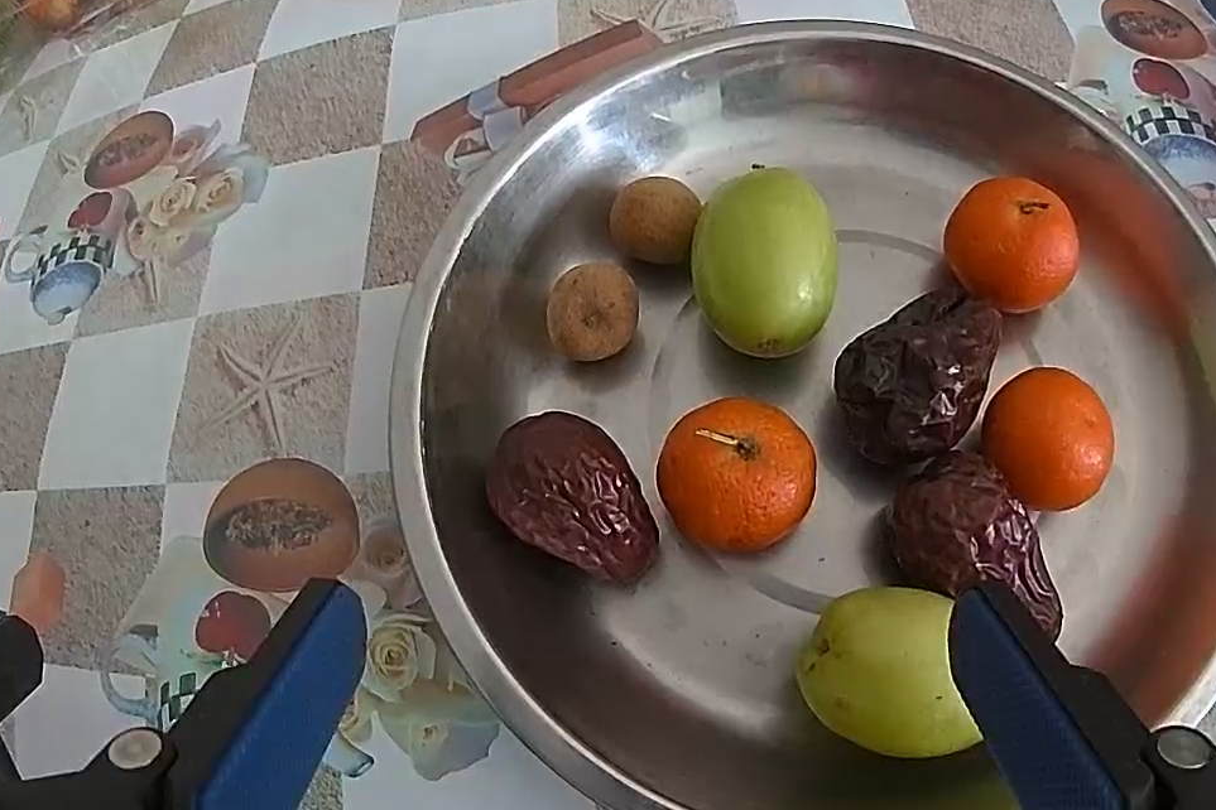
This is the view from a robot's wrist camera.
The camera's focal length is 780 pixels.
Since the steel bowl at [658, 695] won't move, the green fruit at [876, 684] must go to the left in the image to meet it.
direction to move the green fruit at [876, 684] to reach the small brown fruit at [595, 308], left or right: left
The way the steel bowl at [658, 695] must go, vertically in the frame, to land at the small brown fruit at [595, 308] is up.
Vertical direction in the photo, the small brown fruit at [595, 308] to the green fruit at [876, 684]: down.
